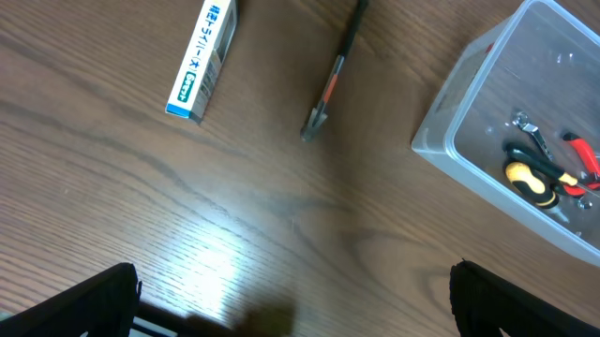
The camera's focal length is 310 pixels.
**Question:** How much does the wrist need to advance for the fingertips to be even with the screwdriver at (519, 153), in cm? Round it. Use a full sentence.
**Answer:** The forward offset of the screwdriver at (519, 153) from the gripper's fingertips along the gripper's axis is 29 cm.

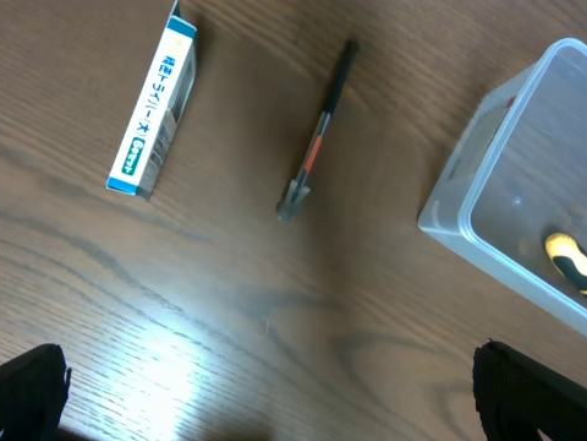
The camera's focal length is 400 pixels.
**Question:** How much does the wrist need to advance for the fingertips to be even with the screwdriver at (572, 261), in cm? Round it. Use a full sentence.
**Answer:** The forward offset of the screwdriver at (572, 261) from the gripper's fingertips along the gripper's axis is 26 cm.

